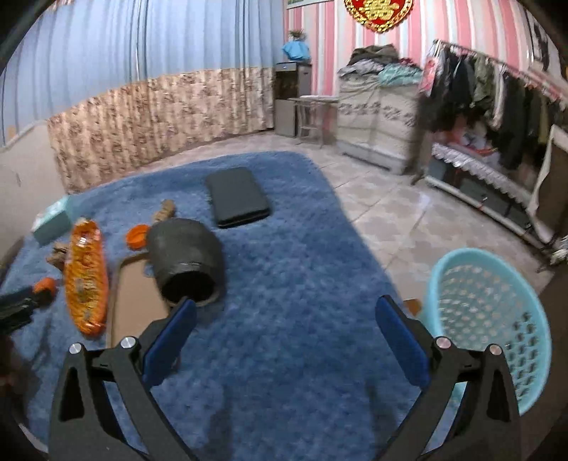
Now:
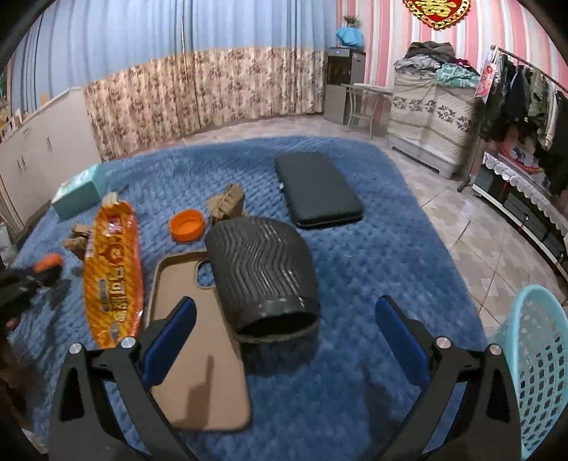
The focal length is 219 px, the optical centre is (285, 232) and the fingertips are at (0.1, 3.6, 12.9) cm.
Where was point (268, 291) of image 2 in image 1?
[176, 261]
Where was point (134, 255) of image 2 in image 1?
[101, 259]
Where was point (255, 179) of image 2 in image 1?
[190, 196]
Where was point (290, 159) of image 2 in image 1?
[217, 176]
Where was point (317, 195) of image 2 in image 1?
[234, 201]
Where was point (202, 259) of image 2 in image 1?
[147, 258]
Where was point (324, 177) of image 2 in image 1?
[242, 186]
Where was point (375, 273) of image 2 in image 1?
[275, 253]
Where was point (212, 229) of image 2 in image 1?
[149, 231]
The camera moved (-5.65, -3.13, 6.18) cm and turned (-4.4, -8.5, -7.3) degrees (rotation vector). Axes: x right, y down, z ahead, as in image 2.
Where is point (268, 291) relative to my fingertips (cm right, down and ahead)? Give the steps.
Same point in image 1: (176, 261)
Lens distortion: small
Without the rotation = (176, 261) rotated by (4.4, 8.5, 7.3) degrees = (213, 232)
Disparity in y = 232 - 291 = -59 px
Pixels from centre = 232 - 232 = 0 px
Depth = (focal length * move down - pixels from centre * move ahead) / disparity = (219 * (-3.13) - 0 * 6.18) / (-59) = (-685.47 - 0) / (-59) = -685.47 / (-59) = 11.6 cm
Right of the camera = (x - centre x) * depth / focal length = (268 - 285) * 11.6 / 219 = -0.9 cm
Down from the camera = (y - centre y) * depth / focal length = (291 - 232) * 11.6 / 219 = 3.1 cm
Offset = (right, down, depth) - fingertips = (-0.9, 3.1, 11.6) - (0.1, 3.6, 12.9) = (-1.0, -0.5, -1.3) cm
Would closing now pinch that exact spot? yes
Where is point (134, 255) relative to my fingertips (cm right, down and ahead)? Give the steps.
Same point in image 1: (101, 259)
Lens distortion: too large to triangulate
Estimated depth ≈ 16.1 cm
Right of the camera ≈ -13.5 cm
Down from the camera ≈ 2.0 cm
Offset = (right, down, depth) - fingertips = (-13.5, 2.0, 16.1) - (0.1, 3.6, 12.9) = (-13.6, -1.6, 3.2) cm
Would closing now pinch that exact spot? no
